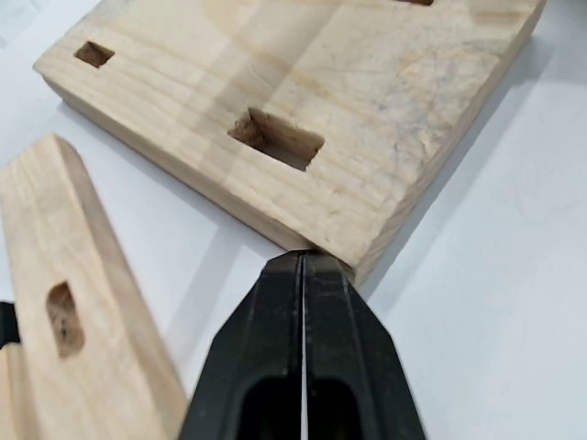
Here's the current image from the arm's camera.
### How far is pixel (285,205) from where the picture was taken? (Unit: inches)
~3.4 inches

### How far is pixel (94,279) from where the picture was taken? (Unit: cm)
~10.1 centimetres

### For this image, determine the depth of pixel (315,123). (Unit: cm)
~9.8 centimetres

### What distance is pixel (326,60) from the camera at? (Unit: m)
~0.107 metres

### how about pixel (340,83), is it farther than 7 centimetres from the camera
yep

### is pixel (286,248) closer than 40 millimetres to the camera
nope

